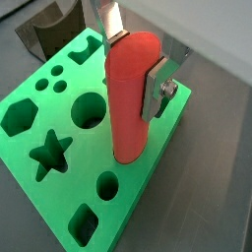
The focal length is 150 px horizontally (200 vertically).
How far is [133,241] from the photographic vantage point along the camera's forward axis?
7.77 inches

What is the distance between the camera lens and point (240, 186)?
22.4 cm

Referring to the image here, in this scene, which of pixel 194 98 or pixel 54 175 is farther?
pixel 194 98

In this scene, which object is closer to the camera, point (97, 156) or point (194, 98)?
point (97, 156)

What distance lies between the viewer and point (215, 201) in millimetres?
216

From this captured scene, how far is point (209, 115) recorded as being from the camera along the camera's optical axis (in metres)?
0.28

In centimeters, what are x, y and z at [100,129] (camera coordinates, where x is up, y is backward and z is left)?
(-0.2, -21.2, 3.0)

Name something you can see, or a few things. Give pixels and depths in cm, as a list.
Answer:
- star (49, 154): 21.7 cm
- tall smooth red peg (128, 108): 12.8 cm
- hexagon (18, 114): 24.7 cm
- green block (77, 148): 20.0 cm

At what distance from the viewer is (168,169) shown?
0.24 m

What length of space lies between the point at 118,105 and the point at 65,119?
0.398 feet

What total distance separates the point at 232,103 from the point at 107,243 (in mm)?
289

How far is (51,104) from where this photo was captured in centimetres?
23.2

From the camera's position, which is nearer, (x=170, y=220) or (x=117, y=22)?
(x=117, y=22)

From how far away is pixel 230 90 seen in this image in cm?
30.3

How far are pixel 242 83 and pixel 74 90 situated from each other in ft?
1.08

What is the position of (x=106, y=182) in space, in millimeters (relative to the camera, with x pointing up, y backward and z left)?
(-54, -202, 21)

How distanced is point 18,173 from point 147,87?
175 millimetres

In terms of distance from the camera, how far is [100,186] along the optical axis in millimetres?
193
